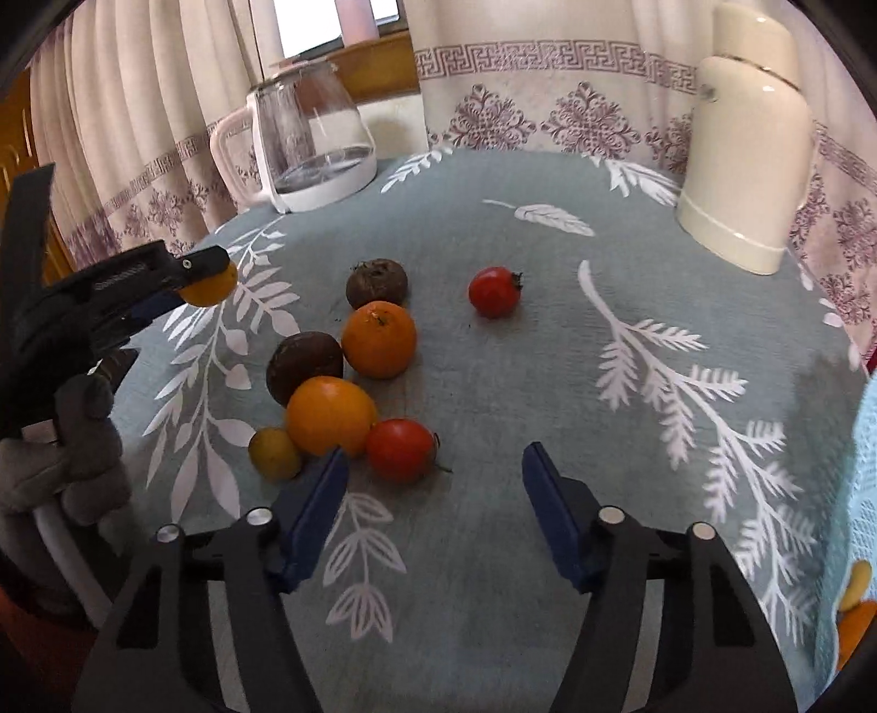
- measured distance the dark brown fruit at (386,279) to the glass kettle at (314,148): 27.2 centimetres
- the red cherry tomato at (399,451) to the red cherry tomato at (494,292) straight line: 10.0 centimetres
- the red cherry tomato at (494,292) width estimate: 2.9 centimetres
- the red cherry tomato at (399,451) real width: 2.8 centimetres
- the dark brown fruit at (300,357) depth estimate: 14.9 centimetres
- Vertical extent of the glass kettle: 15.6 centimetres
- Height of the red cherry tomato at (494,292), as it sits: 2.1 centimetres
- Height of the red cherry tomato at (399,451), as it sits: 2.0 centimetres
